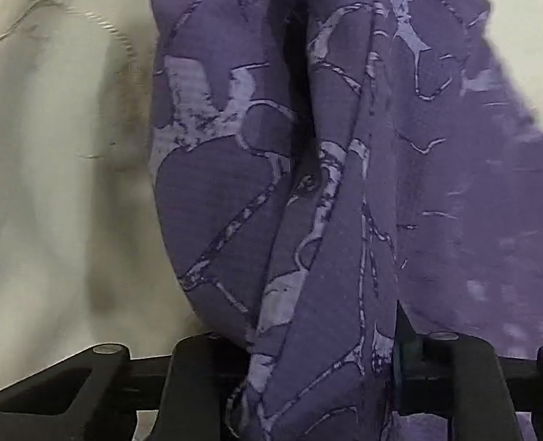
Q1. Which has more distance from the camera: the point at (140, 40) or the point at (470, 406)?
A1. the point at (140, 40)

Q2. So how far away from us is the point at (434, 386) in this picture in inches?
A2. 3.5 inches

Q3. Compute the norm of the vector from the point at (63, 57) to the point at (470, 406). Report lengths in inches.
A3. 5.2 inches

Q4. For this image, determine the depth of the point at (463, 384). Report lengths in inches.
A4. 3.2 inches

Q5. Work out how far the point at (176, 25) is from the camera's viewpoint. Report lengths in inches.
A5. 3.9 inches

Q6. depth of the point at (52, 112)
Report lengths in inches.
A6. 5.3 inches

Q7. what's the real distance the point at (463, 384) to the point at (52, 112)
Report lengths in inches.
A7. 4.8 inches

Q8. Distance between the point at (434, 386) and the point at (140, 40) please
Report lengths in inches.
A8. 5.0 inches

